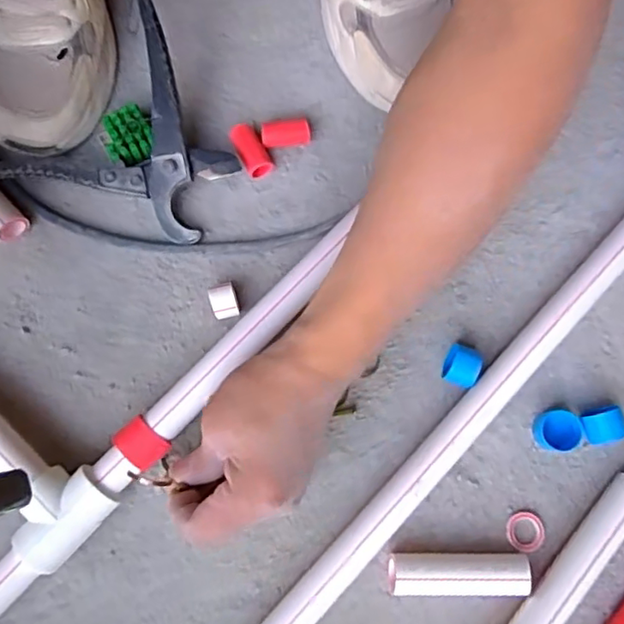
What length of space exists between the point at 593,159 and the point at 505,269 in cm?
12.7

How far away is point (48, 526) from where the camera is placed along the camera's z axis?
0.38 m

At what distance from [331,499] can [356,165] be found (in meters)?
0.26

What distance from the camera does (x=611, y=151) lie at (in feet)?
1.63

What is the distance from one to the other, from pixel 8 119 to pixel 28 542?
298mm

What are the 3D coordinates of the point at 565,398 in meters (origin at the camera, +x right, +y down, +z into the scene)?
(0.186, 0.063, 0.444)

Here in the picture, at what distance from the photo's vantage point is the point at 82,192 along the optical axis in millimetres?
470

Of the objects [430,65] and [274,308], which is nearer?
[430,65]

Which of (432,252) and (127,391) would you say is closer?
(432,252)

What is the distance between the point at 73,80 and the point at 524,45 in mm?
329

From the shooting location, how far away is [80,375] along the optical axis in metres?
0.44

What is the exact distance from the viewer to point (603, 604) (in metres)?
0.41

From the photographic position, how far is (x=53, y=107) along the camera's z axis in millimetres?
441

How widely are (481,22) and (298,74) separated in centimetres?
25.3

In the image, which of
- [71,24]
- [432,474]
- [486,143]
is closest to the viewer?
[486,143]

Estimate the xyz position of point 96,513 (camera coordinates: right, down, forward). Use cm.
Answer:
(-13.9, 13.0, 39.0)

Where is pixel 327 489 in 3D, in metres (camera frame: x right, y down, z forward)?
(0.010, 0.124, 0.422)

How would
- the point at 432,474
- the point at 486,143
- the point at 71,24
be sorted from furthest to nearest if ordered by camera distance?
the point at 71,24 → the point at 432,474 → the point at 486,143

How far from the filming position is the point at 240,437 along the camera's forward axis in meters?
0.34

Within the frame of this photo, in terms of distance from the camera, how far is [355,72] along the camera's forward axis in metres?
0.48

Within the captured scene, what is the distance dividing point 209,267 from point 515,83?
0.26m

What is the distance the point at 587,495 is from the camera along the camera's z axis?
1.387ft
